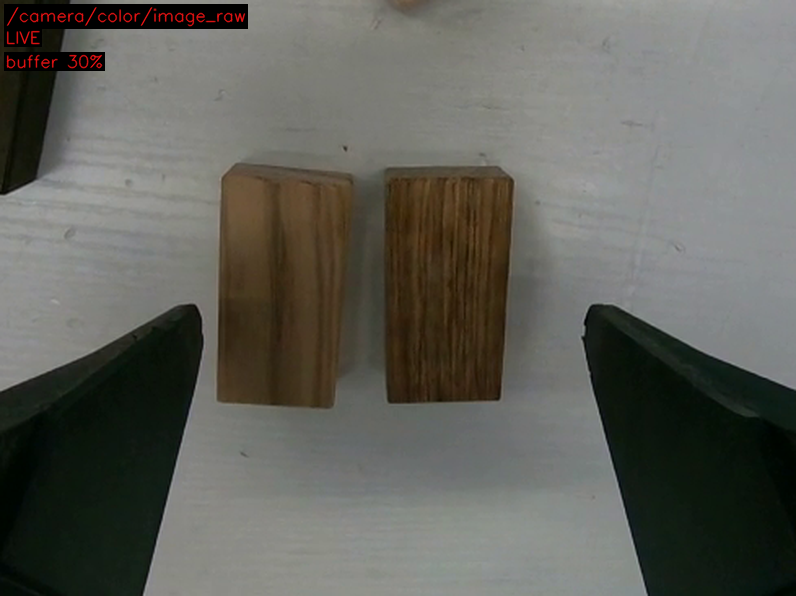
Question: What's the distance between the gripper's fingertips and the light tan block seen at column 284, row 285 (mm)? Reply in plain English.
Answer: approx 27 mm

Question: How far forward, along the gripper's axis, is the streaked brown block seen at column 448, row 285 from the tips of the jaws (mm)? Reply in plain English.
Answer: Still 6 mm.

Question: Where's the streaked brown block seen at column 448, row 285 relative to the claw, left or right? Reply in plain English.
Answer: The answer is right.

